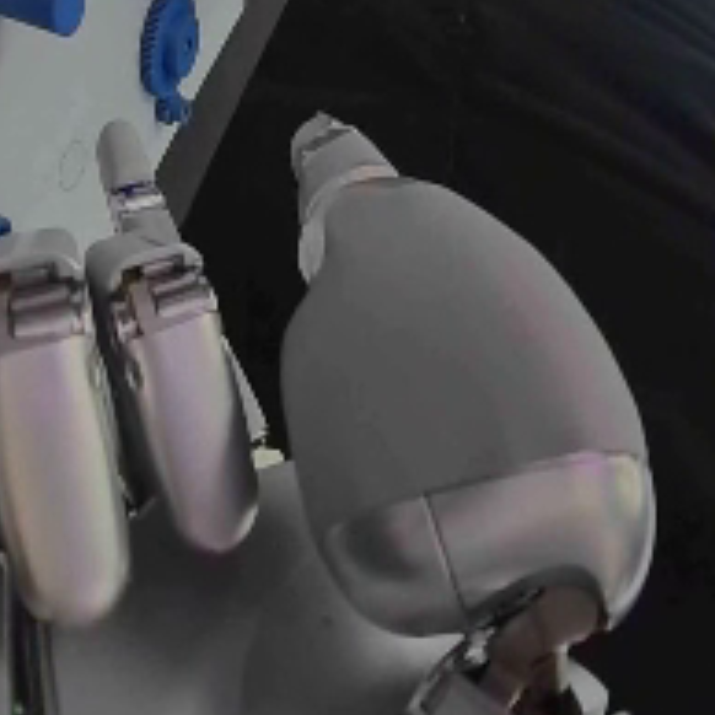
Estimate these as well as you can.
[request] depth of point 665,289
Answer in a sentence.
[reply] The range from the camera to point 665,289 is 100.1cm.
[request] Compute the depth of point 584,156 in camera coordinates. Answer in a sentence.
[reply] In this image, the depth of point 584,156 is roughly 107.1cm.
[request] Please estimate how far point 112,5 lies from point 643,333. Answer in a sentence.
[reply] The distance separating point 112,5 and point 643,333 is roughly 104.2cm.
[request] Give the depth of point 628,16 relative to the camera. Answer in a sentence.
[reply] The camera sees point 628,16 at a depth of 137.8cm.
